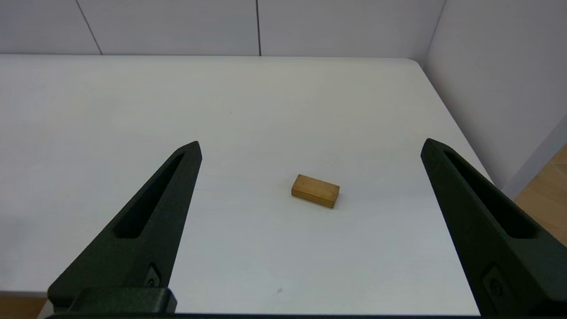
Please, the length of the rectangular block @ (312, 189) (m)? It measures roughly 0.056 m.
